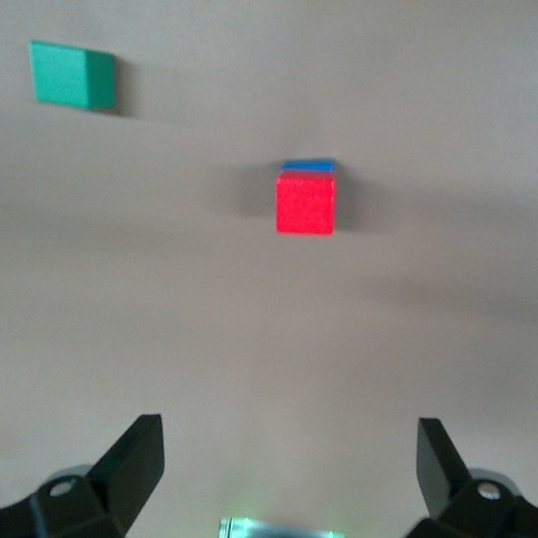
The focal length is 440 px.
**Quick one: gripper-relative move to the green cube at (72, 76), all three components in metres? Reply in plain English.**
From the current fingertip position, the green cube at (72, 76) is reached by moving 0.207 meters to the left, 0.204 meters up and 0.240 meters forward.

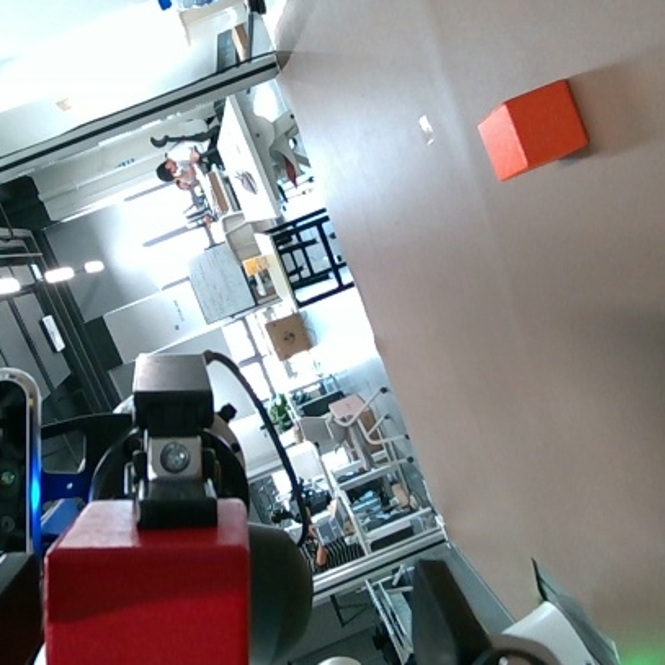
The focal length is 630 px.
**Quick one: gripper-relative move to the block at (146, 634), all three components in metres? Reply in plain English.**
From the current fingertip position, the block at (146, 634) is reached by moving 0.023 meters to the left, 0.018 meters down and 0.000 meters forward.

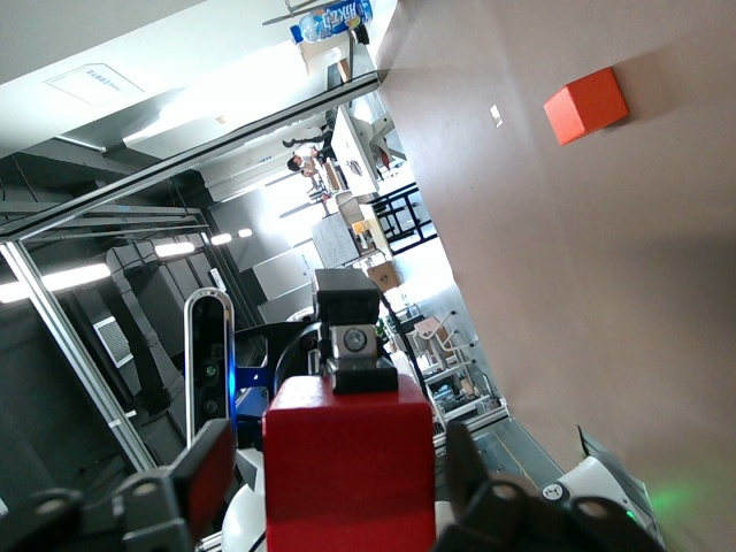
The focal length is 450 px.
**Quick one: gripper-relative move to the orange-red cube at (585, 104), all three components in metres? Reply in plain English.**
From the current fingertip position, the orange-red cube at (585, 104) is reached by moving 0.220 meters to the right, 0.195 meters up and 0.284 meters forward.

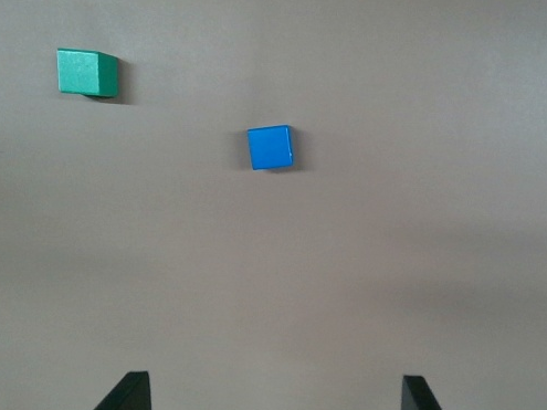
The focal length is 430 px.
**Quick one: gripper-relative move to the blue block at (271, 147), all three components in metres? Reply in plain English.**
From the current fingertip position, the blue block at (271, 147) is reached by moving 0.032 meters to the left, 0.117 meters up and 0.374 meters forward.

